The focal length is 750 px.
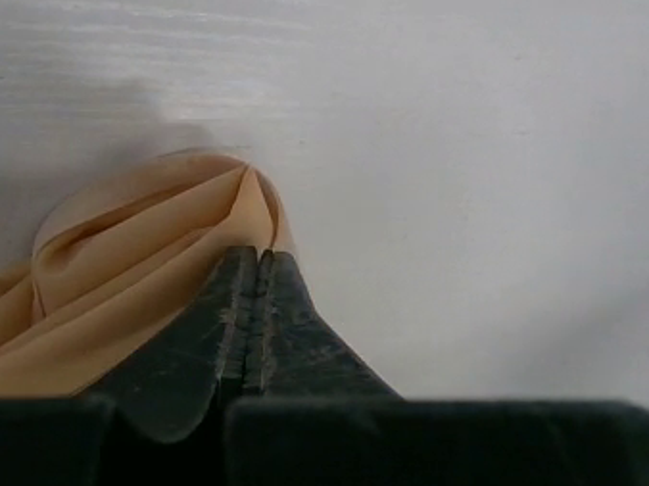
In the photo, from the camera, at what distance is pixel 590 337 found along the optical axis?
333mm

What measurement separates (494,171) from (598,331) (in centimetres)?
12.8

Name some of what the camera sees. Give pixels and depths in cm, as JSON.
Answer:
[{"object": "cloth", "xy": [129, 266], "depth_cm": 15.3}]

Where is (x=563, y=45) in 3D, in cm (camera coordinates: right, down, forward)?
(7.5, -6.2, 23.5)

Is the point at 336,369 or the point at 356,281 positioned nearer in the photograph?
the point at 336,369

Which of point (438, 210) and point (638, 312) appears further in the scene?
point (638, 312)

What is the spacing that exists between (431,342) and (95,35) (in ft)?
0.532

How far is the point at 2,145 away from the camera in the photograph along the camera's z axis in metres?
0.146

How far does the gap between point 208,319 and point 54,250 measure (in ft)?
0.215

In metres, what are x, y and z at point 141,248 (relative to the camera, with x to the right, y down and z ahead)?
(-0.038, 0.001, 0.153)

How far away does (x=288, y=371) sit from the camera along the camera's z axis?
0.086 metres

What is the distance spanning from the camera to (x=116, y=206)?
155 mm

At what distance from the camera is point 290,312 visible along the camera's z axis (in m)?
0.106

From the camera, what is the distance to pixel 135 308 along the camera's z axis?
0.145m

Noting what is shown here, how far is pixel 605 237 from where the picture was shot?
0.992ft

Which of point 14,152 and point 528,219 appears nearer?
point 14,152

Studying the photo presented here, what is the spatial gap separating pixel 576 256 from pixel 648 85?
69mm

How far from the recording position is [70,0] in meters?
0.140
